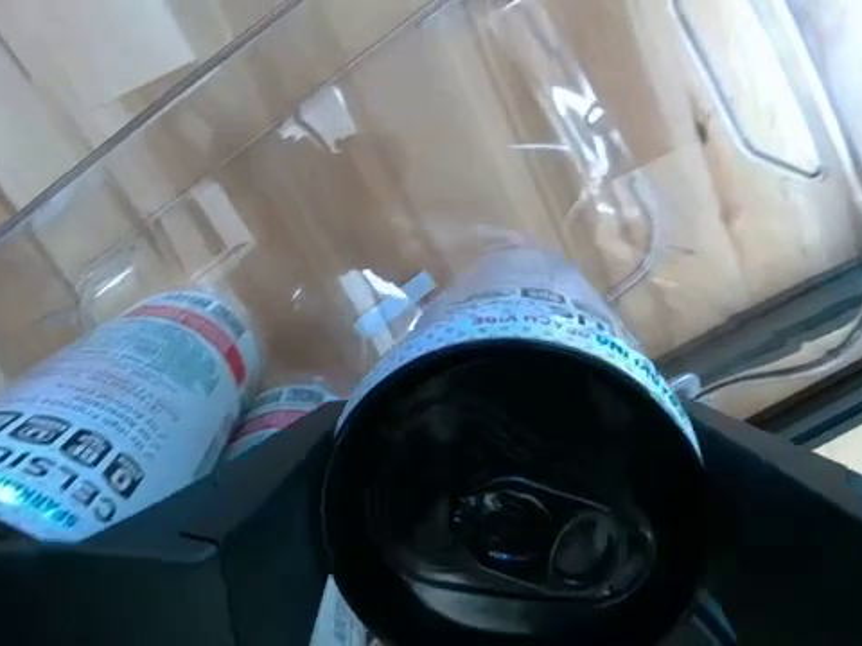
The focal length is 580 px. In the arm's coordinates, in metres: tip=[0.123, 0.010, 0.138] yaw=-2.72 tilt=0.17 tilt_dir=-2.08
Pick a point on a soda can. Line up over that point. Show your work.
Soda can: pixel (282, 404)
Going straight down, the gripper lands at: (439, 277)
Offset right in the picture ≈ -0.060 m
Offset up in the picture ≈ -0.032 m
Picture right, in the arm's axes = (cos(yaw), sin(yaw)) = (cos(-2.72), sin(-2.72)) = (-0.912, -0.409)
Picture up, in the arm's axes = (-sin(yaw), cos(yaw)) = (0.409, -0.912)
Move = offset right × picture right + offset up × picture up = -0.060 × (-0.912, -0.409) + (-0.032) × (0.409, -0.912) = (0.042, 0.054) m
Goal = tip + move = (0.123, 0.010) + (0.042, 0.054) = (0.165, 0.064) m
Distance to move = √(0.042² + 0.054²) = 0.068 m
Lined up before the move (within 0.02 m)? 0.068 ≥ 0.02, so no
